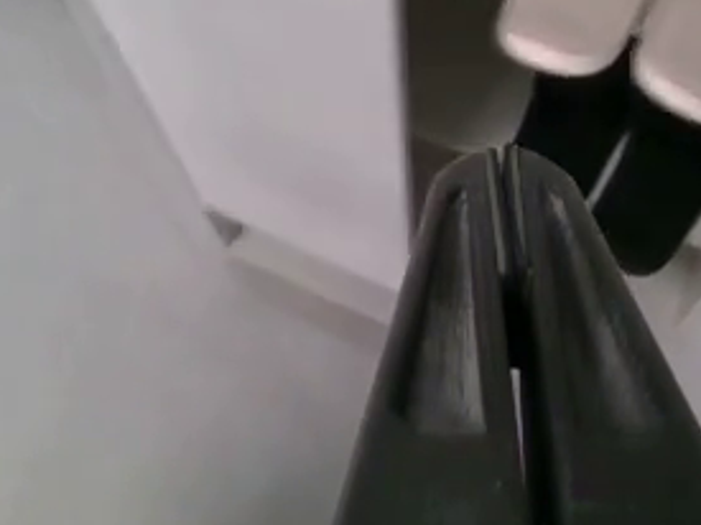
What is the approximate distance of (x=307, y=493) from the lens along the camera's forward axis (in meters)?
0.95

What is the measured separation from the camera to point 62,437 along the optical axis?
3.308 ft

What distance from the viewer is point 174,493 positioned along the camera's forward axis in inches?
38.12

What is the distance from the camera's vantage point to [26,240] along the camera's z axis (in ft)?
3.63

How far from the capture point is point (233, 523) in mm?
947

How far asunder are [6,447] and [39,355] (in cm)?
10.9

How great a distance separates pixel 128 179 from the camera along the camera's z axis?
3.686 ft

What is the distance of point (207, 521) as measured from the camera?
37.48 inches

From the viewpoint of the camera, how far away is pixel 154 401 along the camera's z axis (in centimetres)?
100.7

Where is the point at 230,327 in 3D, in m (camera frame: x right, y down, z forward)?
(-0.141, 0.076, 1.025)

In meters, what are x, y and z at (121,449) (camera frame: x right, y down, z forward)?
(-0.258, 0.211, 0.993)

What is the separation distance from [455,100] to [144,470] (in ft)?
1.82

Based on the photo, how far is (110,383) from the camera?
1021 mm

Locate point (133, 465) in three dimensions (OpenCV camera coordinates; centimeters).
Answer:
(-24.1, 22.7, 98.5)
